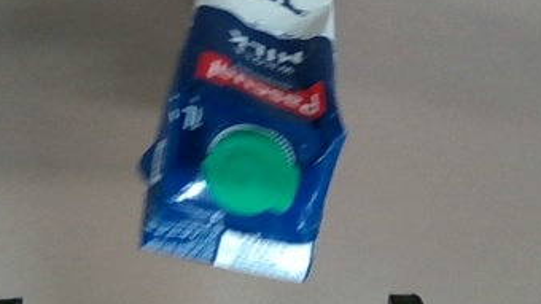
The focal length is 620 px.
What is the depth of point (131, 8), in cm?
41.8
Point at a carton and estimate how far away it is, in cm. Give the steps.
Pixel: (245, 120)
Endpoints: (169, 90), (345, 136)
Span in the image = sqrt((345 - 169)^2 + (136 - 90)^2) = 182 px
True span: about 7.4 cm
Distance = focal length * true span / span in the image = 620 * 7.4 / 182 = 25.2 cm
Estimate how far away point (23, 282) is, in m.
0.53
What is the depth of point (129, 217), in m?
0.50
